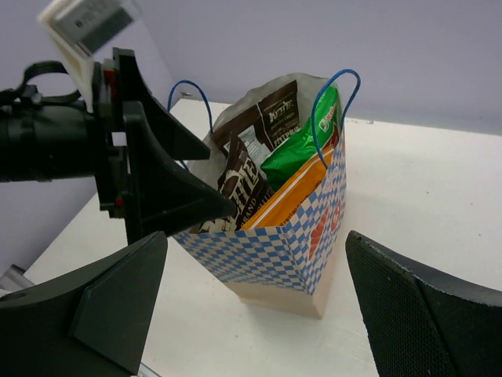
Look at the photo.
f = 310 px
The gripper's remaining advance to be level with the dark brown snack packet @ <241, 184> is 8.3 inches.
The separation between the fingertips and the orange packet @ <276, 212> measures 8.8 inches.
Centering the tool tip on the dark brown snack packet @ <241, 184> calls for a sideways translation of 0.9 inches to the left.
